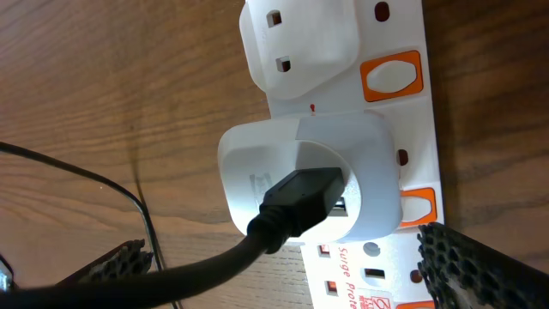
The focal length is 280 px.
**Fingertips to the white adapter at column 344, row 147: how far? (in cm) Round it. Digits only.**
4

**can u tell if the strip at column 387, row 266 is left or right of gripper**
right

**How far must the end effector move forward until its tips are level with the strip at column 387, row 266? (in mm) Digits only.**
19

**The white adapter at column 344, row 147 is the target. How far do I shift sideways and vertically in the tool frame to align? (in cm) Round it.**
2 right and 4 up

